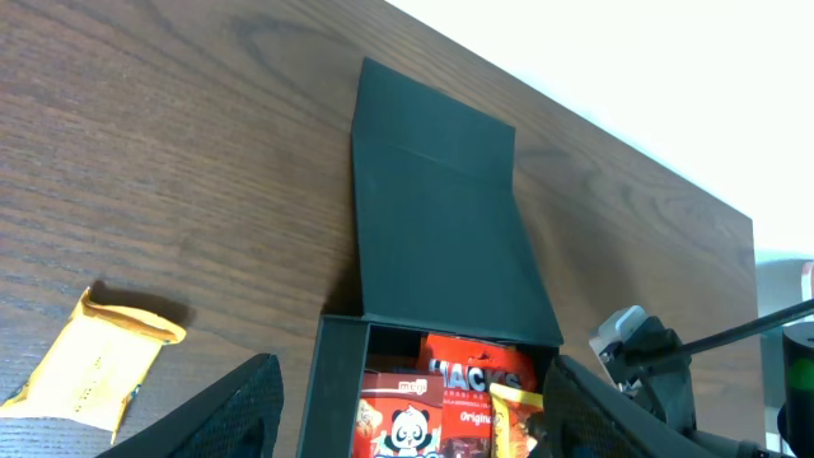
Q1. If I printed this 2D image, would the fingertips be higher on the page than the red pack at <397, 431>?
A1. Yes

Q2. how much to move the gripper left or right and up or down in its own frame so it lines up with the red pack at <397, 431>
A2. 8 mm to the left, 168 mm down

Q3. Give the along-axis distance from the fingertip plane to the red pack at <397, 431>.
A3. Roughly 115 mm

